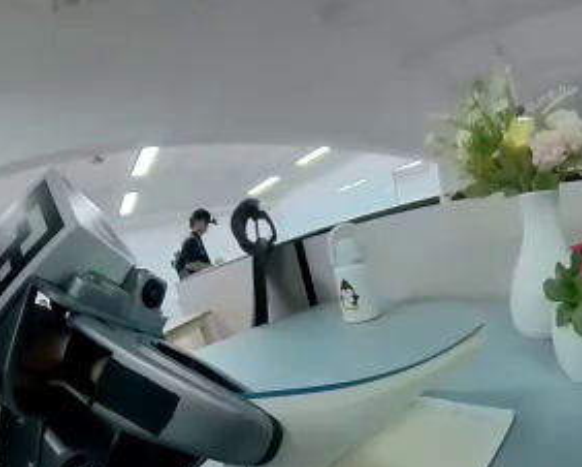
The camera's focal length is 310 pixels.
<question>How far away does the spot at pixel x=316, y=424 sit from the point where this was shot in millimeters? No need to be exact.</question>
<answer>117</answer>
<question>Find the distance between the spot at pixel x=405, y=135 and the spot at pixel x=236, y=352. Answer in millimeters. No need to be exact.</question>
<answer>4011</answer>
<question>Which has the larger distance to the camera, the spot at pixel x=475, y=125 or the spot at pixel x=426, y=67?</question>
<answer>spot at pixel x=426, y=67</answer>
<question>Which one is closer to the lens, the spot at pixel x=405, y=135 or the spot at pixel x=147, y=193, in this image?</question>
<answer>spot at pixel x=405, y=135</answer>
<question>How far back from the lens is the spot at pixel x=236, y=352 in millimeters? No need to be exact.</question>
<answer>679</answer>
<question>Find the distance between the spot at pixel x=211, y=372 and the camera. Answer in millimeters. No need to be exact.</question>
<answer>175</answer>
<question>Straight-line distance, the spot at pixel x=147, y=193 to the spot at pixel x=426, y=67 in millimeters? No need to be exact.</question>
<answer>4364</answer>
